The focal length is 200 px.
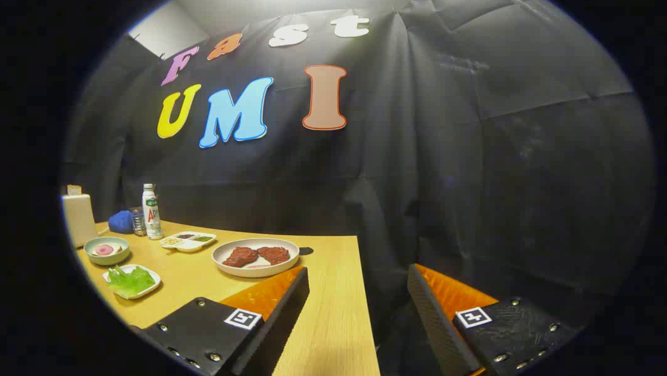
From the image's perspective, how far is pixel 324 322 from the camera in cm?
18.7

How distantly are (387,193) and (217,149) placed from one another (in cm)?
61.9

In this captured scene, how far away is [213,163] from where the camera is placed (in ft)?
2.14

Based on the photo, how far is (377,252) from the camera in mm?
593

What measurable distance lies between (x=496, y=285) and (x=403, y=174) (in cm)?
52.1

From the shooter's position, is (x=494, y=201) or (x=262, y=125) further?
(x=262, y=125)

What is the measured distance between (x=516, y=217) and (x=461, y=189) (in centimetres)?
21.1

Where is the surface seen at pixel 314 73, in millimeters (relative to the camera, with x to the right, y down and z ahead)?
(-83, -459, 609)

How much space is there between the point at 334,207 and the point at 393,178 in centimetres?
20.5

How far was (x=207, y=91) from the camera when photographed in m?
0.66

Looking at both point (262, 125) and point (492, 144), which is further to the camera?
point (262, 125)

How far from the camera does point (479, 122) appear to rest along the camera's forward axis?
1.685 feet

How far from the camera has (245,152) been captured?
0.64 metres

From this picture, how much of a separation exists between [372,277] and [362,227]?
197mm

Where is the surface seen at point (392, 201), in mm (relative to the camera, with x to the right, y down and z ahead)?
(177, 48, 594)

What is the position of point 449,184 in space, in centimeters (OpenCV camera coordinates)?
(34.2, -1.1, 53.7)

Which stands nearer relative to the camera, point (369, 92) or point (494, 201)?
point (494, 201)

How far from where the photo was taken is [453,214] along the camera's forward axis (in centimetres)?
53.1

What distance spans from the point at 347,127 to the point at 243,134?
1.166 feet

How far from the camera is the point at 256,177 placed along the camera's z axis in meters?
0.63

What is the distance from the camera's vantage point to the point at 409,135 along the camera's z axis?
1.879 ft
